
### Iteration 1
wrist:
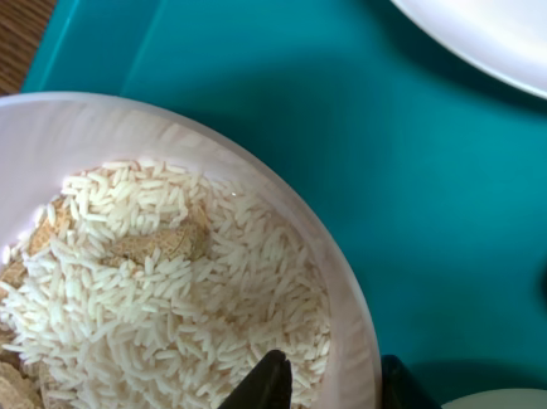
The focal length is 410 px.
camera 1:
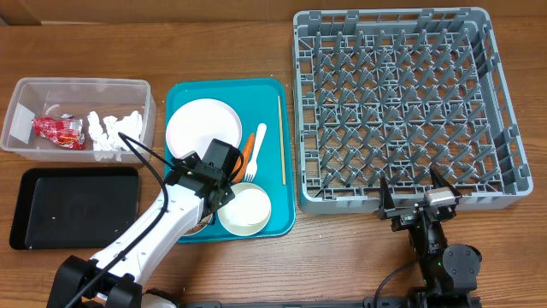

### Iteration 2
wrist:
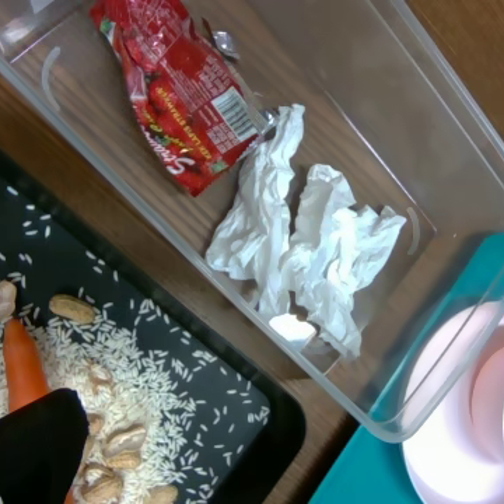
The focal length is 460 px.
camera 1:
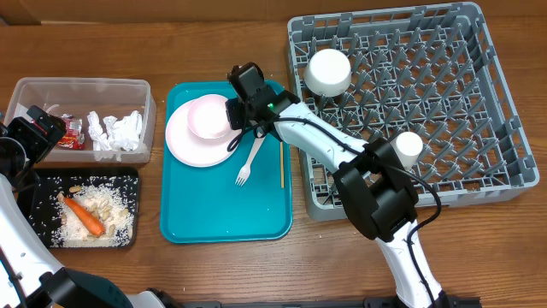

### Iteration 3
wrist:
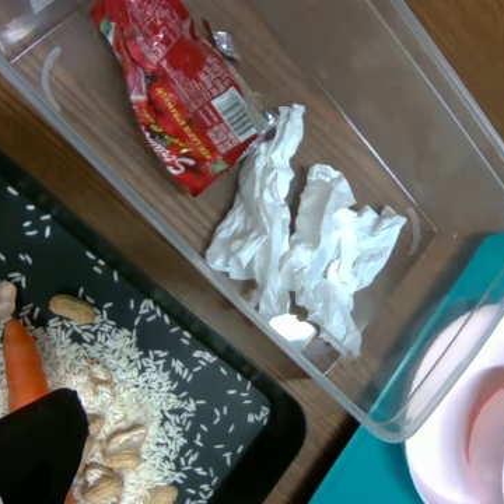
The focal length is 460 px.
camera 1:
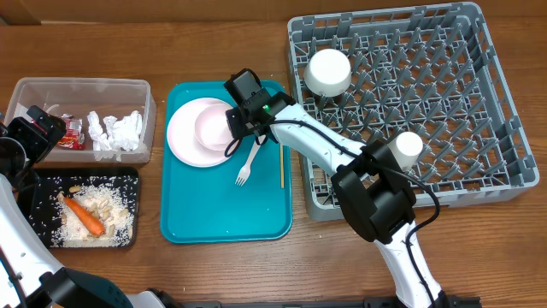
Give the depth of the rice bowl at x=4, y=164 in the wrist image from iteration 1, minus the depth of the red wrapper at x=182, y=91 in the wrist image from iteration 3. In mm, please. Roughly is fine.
-189
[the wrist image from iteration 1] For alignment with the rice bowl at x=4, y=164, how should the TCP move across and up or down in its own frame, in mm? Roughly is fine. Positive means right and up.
-74, 45
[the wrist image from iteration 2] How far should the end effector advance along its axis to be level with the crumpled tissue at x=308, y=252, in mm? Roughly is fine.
210
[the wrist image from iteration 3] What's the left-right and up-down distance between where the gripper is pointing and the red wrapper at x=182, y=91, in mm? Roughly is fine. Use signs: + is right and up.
-74, 39
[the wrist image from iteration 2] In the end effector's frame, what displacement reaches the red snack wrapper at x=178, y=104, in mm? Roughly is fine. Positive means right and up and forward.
-77, 31, 222
